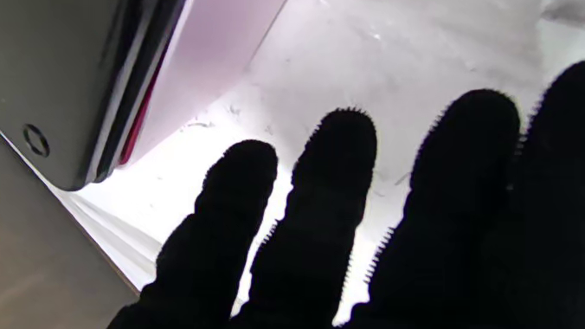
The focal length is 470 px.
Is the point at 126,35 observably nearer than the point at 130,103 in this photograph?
Yes

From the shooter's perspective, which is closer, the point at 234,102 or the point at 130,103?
the point at 130,103

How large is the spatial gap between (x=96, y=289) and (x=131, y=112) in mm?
306

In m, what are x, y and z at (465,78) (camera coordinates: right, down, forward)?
(0.047, -0.024, 0.143)

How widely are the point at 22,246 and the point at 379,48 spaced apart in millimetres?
342

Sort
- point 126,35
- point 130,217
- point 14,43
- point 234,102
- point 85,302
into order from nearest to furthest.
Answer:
1. point 126,35
2. point 14,43
3. point 234,102
4. point 130,217
5. point 85,302

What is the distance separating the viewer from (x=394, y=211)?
0.603 ft

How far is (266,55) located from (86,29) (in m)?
0.087

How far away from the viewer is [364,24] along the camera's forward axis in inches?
5.90

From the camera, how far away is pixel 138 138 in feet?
0.461

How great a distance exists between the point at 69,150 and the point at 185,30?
0.054 metres

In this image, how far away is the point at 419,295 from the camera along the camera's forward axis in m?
0.074

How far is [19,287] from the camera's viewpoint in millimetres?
346

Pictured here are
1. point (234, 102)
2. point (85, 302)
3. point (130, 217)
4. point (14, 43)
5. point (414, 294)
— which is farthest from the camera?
point (85, 302)

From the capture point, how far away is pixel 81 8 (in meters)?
0.094

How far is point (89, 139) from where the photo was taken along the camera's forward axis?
0.124m

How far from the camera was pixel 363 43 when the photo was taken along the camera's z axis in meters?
0.154

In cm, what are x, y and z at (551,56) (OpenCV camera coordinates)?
(6.3, -2.6, 12.8)

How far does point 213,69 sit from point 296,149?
0.195 ft

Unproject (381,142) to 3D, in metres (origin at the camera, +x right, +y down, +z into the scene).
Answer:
(0.029, -0.008, 0.170)

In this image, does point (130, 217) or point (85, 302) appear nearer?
point (130, 217)

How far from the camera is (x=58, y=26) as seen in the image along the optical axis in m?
0.101
